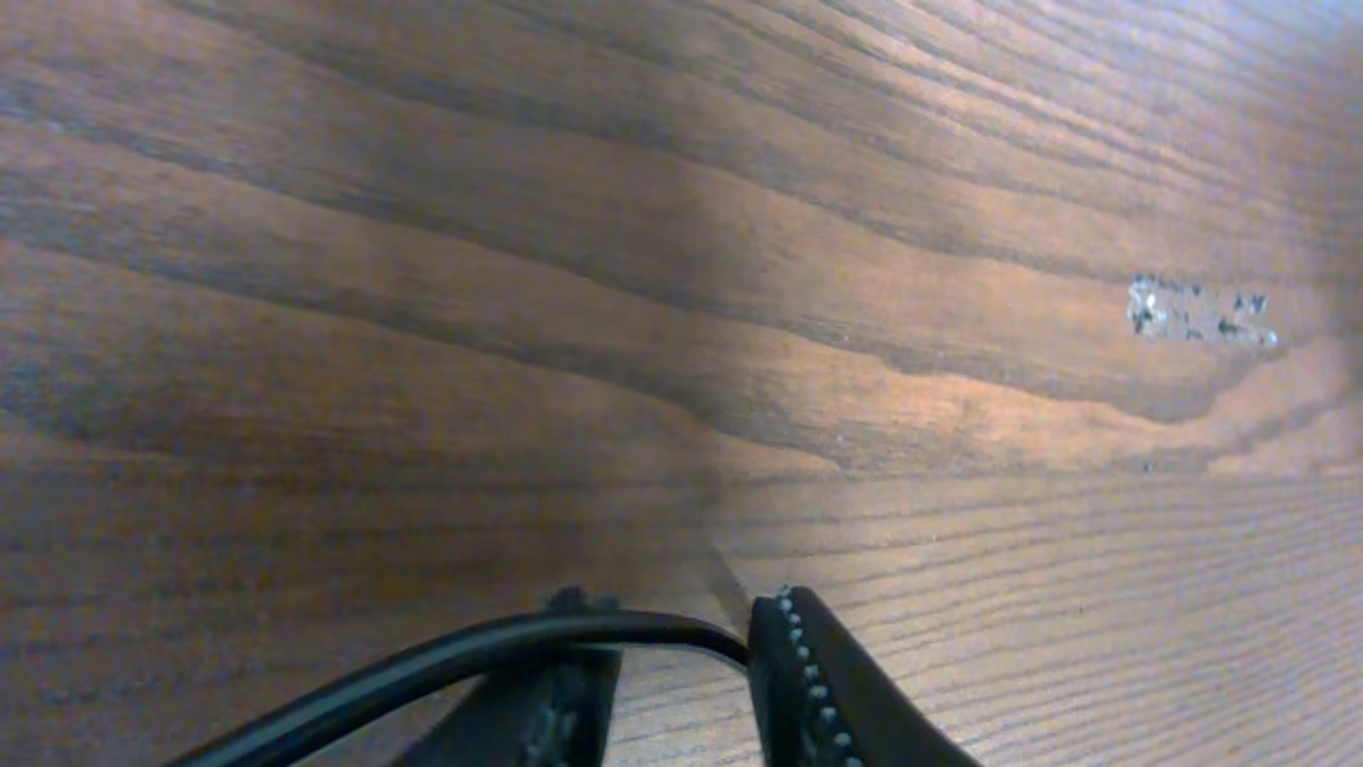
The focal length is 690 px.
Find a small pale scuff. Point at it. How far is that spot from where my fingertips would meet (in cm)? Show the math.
Where the fingertips would meet: pixel (679, 629), depth ≈ 9.5 cm
Small pale scuff: pixel (1176, 309), depth ≈ 18.8 cm
Ahead = object depth − fingertip depth = 18.8 − 9.5 = 9.3 cm
Right of the fingertips ≈ 13.6 cm
Down from the fingertips ≈ -5.4 cm
Total distance = √(ahead² + right² + down²) = √(9.3² + 13.6² + (-5.4)²) = 17.3 cm
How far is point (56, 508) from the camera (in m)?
0.075
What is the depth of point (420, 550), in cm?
9.4
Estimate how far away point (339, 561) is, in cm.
8.9
